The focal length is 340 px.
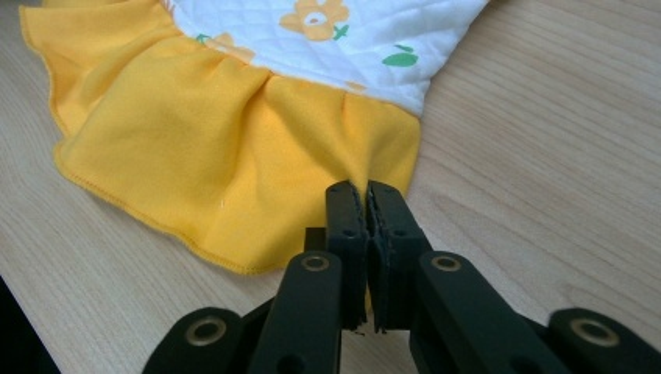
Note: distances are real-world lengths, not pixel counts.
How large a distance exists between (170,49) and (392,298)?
0.426 ft

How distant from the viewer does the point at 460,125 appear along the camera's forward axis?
13.4 centimetres

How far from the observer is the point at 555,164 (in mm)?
123

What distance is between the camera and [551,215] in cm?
11.6

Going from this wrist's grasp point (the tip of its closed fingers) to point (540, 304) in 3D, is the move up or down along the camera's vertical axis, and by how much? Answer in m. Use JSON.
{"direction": "down", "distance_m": 0.031}

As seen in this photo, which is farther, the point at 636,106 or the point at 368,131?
the point at 636,106

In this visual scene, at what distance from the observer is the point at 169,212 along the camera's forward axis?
0.363 ft

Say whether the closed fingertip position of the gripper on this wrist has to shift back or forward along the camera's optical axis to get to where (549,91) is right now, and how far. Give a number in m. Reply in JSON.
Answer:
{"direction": "forward", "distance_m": 0.023}

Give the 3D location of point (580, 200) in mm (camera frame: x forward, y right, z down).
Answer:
(117, 87, 5)

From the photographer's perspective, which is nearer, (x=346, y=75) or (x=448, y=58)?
(x=346, y=75)

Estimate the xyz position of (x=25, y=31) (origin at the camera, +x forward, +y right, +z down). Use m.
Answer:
(0.155, -0.139, -0.071)

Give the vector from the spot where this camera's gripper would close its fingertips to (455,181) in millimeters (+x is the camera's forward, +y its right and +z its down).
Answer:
(13, 38, -8)

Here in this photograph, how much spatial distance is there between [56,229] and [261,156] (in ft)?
0.32

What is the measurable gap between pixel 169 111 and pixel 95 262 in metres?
0.07

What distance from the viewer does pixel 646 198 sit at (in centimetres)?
11.5

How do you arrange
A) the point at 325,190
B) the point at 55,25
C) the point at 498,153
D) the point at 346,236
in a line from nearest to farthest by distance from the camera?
the point at 346,236
the point at 325,190
the point at 498,153
the point at 55,25

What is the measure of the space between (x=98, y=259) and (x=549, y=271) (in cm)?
16.3

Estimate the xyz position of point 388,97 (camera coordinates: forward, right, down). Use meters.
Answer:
(0.116, 0.020, -0.030)

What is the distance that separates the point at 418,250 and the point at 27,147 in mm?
183

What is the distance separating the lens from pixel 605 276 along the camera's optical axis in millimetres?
107

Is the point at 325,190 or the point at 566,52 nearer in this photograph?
the point at 325,190

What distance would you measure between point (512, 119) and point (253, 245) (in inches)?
4.28

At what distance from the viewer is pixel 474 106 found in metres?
0.14

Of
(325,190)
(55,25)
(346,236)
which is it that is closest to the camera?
(346,236)

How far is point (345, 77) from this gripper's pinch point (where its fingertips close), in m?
0.05

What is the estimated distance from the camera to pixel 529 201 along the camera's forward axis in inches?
4.69

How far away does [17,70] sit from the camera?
17.8cm
